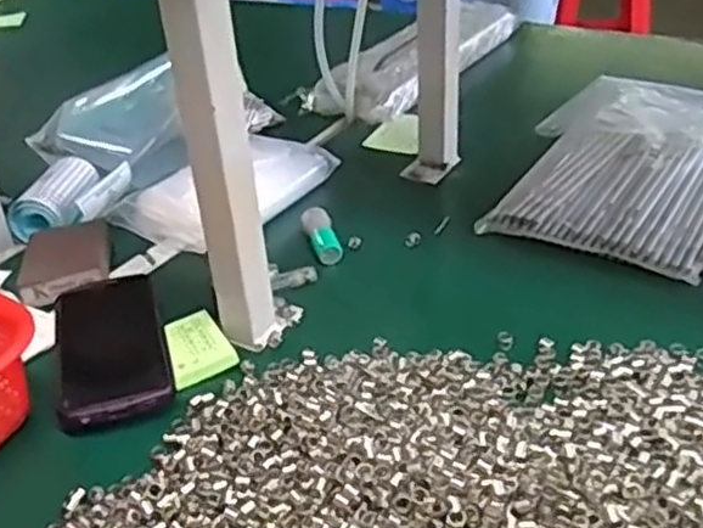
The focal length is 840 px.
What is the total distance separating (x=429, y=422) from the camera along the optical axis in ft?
1.701

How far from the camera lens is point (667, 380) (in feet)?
1.838

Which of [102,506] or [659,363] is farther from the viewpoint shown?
[659,363]

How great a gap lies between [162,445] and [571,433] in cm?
25.9

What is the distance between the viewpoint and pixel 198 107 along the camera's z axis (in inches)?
20.56

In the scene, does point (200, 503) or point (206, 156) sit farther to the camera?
point (206, 156)

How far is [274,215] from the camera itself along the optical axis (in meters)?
0.801

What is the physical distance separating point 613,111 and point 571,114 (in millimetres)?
64

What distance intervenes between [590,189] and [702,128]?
6.70 inches

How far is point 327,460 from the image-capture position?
0.495 meters

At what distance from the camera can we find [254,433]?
0.522m

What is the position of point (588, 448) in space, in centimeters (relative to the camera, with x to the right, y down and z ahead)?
(14.2, 11.1, 50.5)

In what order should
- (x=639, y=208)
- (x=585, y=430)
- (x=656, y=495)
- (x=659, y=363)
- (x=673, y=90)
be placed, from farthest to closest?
(x=673, y=90), (x=639, y=208), (x=659, y=363), (x=585, y=430), (x=656, y=495)

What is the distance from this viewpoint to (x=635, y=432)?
520 millimetres

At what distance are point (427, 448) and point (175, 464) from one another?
156 mm

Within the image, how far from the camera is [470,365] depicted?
1.894ft

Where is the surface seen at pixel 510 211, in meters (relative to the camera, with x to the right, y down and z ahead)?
(0.142, -0.047, 0.756)

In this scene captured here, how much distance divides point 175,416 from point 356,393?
12.5 centimetres

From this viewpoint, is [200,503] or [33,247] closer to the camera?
[200,503]

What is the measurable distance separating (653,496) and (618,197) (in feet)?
1.175

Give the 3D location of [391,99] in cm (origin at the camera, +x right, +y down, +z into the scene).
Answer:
(4.5, -19.1, 98.0)

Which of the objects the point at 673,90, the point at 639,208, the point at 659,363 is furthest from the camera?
the point at 673,90

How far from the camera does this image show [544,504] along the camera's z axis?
454 mm
